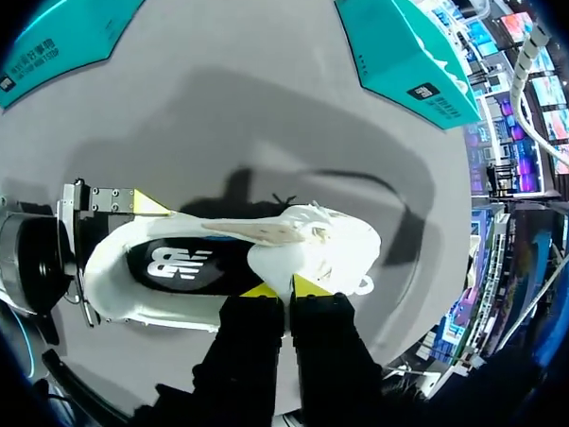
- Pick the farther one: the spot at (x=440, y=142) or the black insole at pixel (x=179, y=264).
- the spot at (x=440, y=142)
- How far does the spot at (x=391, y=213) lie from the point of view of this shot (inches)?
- 12.0in
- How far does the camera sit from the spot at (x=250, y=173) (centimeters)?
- 21.7cm
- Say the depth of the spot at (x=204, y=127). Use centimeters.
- 19.5cm
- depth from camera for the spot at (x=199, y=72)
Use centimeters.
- 18.5cm
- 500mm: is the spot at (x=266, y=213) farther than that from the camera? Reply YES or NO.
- NO
